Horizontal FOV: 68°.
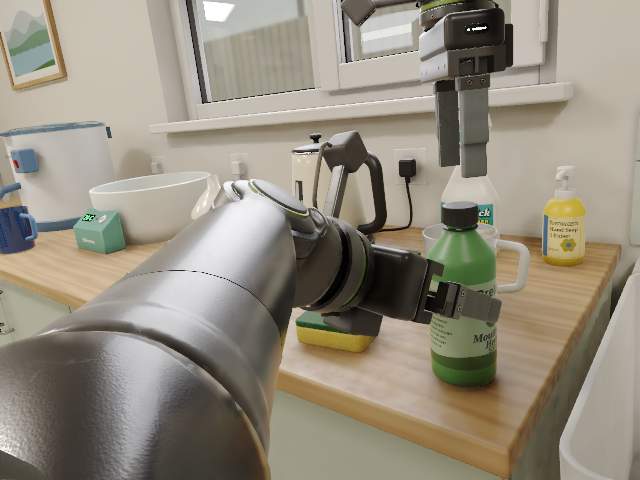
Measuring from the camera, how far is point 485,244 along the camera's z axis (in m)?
0.47

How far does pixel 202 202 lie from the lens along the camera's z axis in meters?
1.03

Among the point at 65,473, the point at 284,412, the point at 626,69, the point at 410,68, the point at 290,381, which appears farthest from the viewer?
the point at 410,68

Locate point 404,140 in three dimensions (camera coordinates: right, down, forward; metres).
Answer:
(0.191, -0.225, 1.074)

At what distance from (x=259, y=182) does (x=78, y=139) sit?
4.633 ft

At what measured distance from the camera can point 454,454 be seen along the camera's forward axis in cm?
43.3

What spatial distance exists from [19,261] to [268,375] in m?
1.27

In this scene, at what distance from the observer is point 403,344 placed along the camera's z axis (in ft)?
1.93

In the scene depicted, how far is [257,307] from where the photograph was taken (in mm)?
156

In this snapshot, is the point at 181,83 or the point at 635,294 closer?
the point at 635,294

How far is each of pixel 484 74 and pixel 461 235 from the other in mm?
151

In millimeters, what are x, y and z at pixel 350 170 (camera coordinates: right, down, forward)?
(22, -51, 348)

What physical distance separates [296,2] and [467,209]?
10.575 ft

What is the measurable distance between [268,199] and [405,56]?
36.64 inches

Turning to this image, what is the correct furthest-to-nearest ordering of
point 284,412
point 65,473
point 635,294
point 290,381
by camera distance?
1. point 635,294
2. point 284,412
3. point 290,381
4. point 65,473

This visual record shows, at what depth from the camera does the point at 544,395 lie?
1.577 feet

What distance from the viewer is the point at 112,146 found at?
1.86 metres

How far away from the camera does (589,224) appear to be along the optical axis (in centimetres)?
88.5

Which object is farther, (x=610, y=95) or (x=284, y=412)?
(x=610, y=95)

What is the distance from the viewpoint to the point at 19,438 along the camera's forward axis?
68 millimetres

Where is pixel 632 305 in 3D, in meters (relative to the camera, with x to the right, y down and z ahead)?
(0.462, 0.097, 0.702)

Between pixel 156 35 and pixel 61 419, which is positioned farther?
pixel 156 35

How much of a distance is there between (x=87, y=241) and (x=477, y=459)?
1.07 meters
